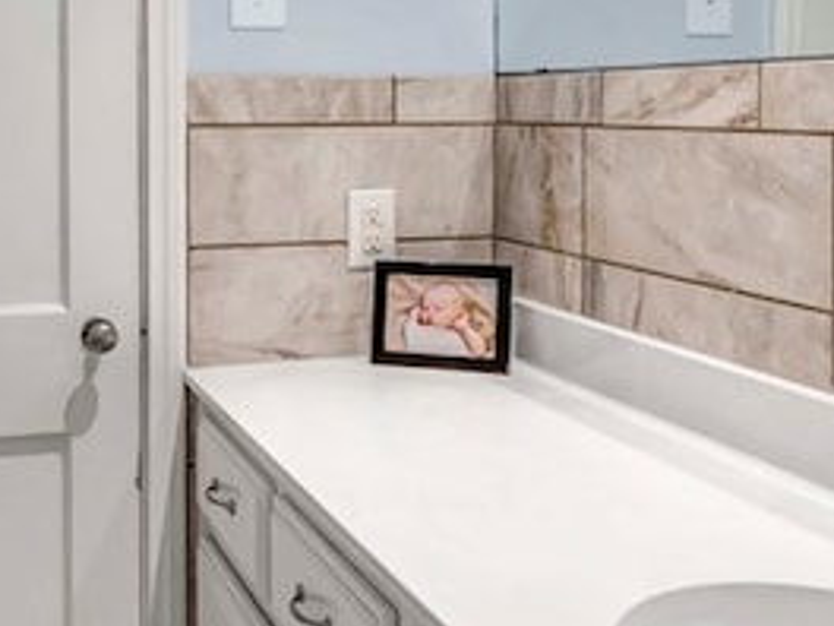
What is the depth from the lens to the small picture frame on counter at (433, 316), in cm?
216.8
